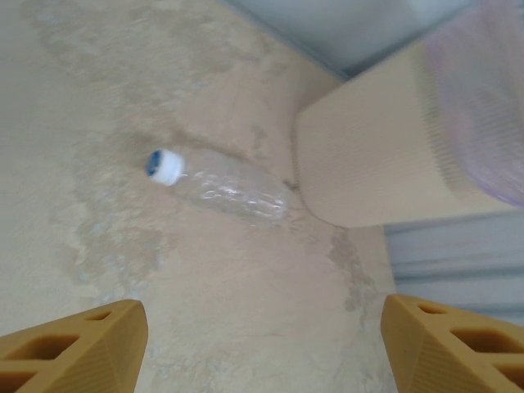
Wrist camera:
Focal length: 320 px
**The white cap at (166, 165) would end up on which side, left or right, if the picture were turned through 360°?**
left

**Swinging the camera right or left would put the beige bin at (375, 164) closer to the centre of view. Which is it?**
right

